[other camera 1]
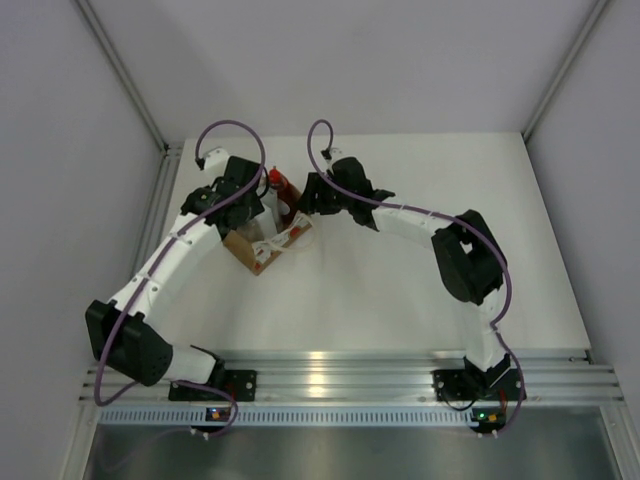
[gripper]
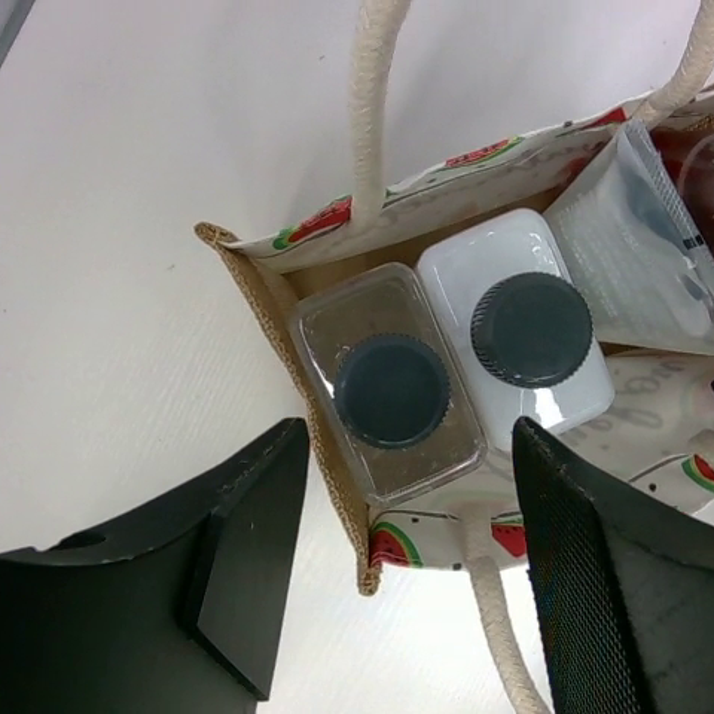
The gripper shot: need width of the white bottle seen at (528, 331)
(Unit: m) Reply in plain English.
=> The span of the white bottle seen at (528, 331) from edge to edge is 0.043 metres.
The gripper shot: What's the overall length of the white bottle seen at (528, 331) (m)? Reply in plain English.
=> The longest side of the white bottle seen at (528, 331) is approximately 0.073 metres.
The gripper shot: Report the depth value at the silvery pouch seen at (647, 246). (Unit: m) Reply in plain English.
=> The distance from the camera to the silvery pouch seen at (647, 246) comes out to 0.171 metres.
